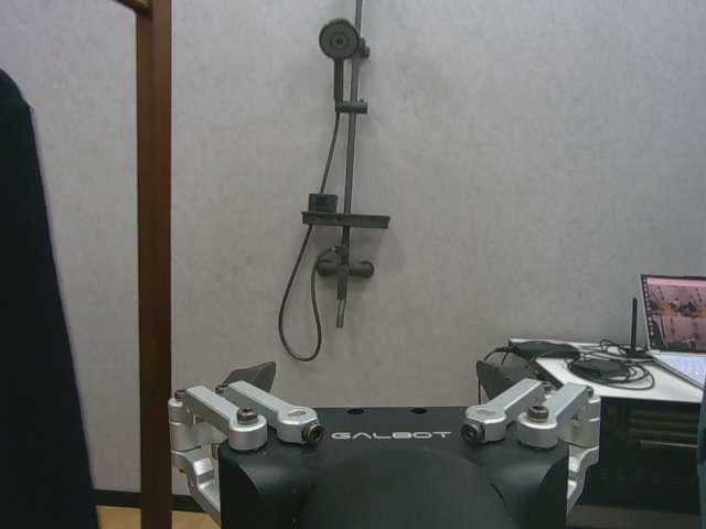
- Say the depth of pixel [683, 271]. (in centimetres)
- 145.9 cm, roughly.
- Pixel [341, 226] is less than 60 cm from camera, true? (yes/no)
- No
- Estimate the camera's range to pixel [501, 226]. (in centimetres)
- Approximately 147.3 cm.
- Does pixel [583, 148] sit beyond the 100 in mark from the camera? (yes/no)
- No
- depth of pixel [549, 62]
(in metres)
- Somewhere near 1.415 m.
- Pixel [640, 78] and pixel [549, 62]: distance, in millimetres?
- ~298 mm
